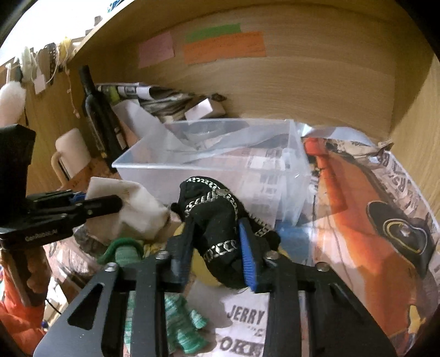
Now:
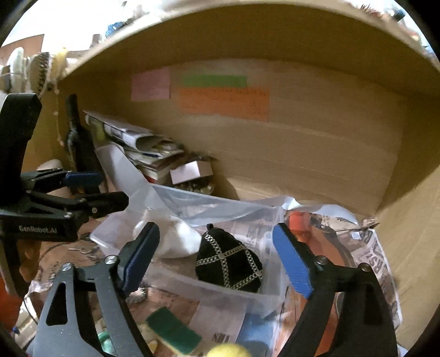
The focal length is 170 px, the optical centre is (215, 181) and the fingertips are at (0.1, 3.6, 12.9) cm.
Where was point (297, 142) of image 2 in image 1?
[297, 70]
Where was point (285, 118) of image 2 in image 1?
[280, 51]
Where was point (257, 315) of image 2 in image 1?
[288, 221]
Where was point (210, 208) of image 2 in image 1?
[227, 136]
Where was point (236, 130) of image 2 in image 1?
[239, 68]
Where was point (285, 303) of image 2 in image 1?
[315, 208]
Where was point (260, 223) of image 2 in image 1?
[277, 149]
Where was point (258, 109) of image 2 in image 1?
[255, 48]
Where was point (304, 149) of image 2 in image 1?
[304, 75]
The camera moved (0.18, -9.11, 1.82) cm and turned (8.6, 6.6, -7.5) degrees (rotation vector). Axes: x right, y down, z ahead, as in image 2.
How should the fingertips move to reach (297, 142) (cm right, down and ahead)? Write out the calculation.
Same point in image 1: (297, 70)
Lens distortion: too large to triangulate
Depth ≈ 30.3 cm
Right of the camera ≈ 16.3 cm
Down from the camera ≈ -7.7 cm
From the fingertips = (right, down, depth) − fingertips = (16.3, -7.7, 30.3) − (0.1, 3.6, 12.9) = (16.2, -11.3, 17.4) cm
Between the fingers? no
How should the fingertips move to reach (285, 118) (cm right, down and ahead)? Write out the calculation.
Same point in image 1: (280, 51)
Lens distortion: too large to triangulate
Depth ≈ 29.3 cm
Right of the camera ≈ 13.4 cm
Down from the camera ≈ -12.3 cm
From the fingertips = (right, down, depth) − fingertips = (13.4, -12.3, 29.3) − (0.1, 3.6, 12.9) = (13.3, -15.9, 16.4) cm
Between the fingers? no
